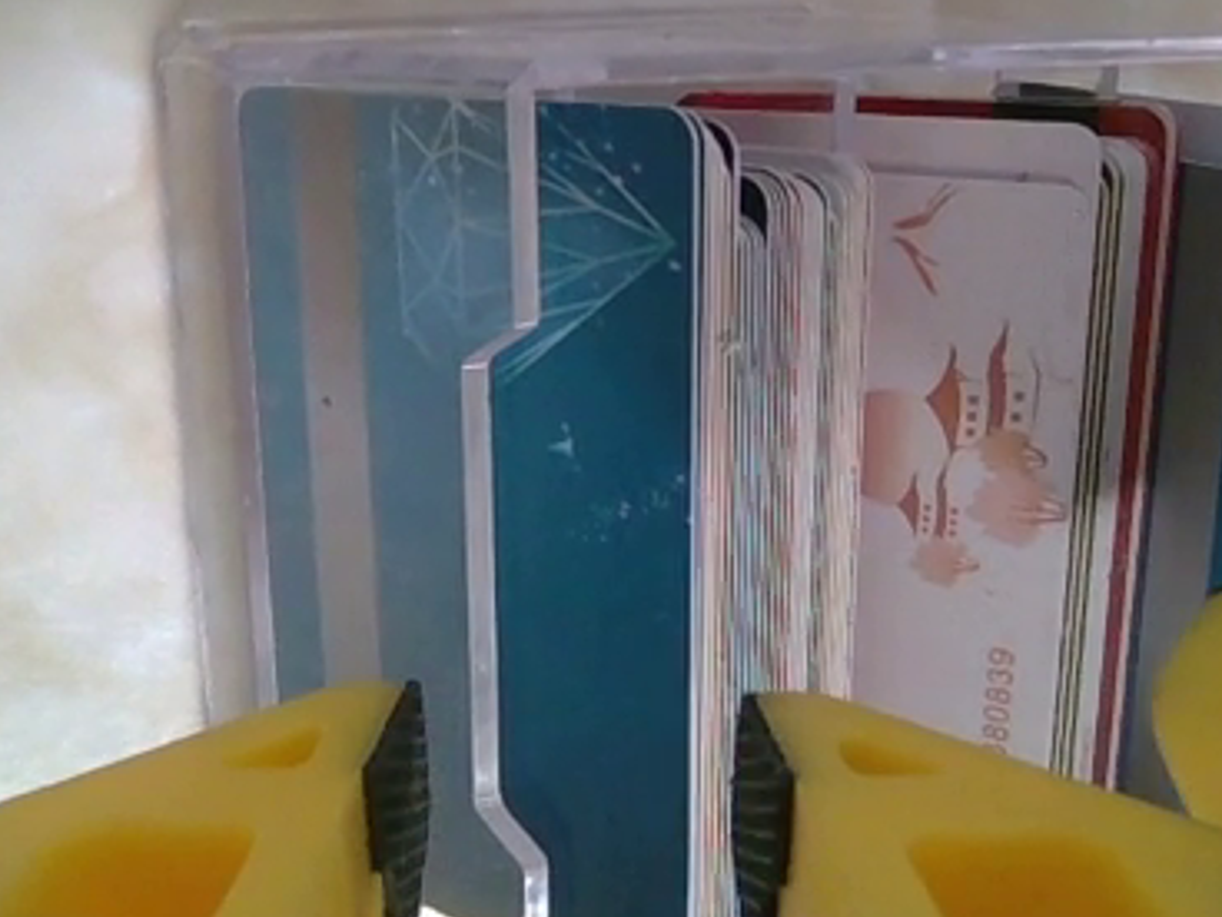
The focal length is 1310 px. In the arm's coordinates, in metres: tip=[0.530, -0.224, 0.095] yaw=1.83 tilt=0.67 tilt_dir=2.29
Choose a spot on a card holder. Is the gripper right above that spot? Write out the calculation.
Card holder: at (363, 187)
Going straight down, the gripper lands at: (245, 495)
Gap right in the picture ~ 0.006 m
Gap up in the picture ~ 0.036 m
Picture right, in the arm's axes = (cos(yaw), sin(yaw)) = (cos(1.83), sin(1.83)) = (-0.256, 0.967)
Picture up, in the arm's axes = (-sin(yaw), cos(yaw)) = (-0.967, -0.256)
Move = gap right * picture right + gap up * picture up = 0.006 * (-0.256, 0.967) + 0.036 * (-0.967, -0.256) = (-0.036, -0.003) m
Goal = tip + move = (0.530, -0.224) + (-0.036, -0.003) = (0.494, -0.227) m
Distance to move = sqrt((-0.036)**2 + (-0.003)**2) = 0.036 m
Lined up (within 0.02 m)? 0.036 >= 0.02, so no
